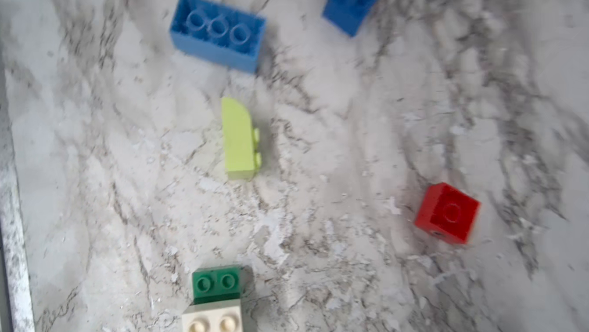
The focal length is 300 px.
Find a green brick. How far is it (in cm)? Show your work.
Position in the image: (215, 282)
Endpoints: (192, 287), (240, 283)
Size in the image = √((240 − 192)² + (287 − 283)²) = 48 px
Real size ≈ 3.1 cm
Distance = focal length × real size / size in the image = 300 × 3.1 / 48 = 19.4 cm
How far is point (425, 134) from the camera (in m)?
0.241
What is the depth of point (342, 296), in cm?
22.4
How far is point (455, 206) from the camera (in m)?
0.215
